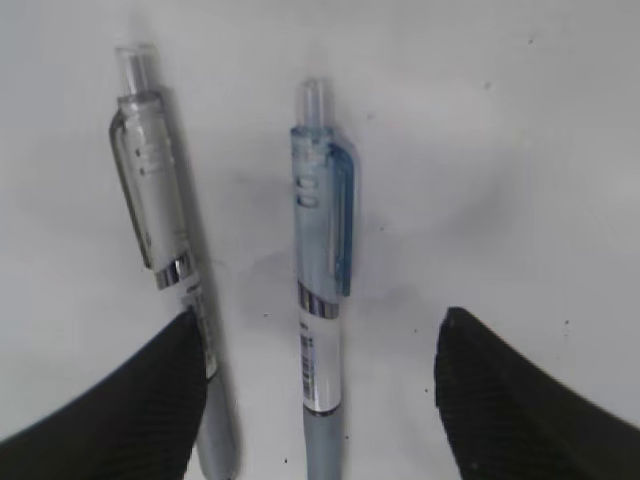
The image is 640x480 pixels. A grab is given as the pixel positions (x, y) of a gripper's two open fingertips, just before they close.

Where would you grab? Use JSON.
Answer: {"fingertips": [[66, 200], [248, 184]]}

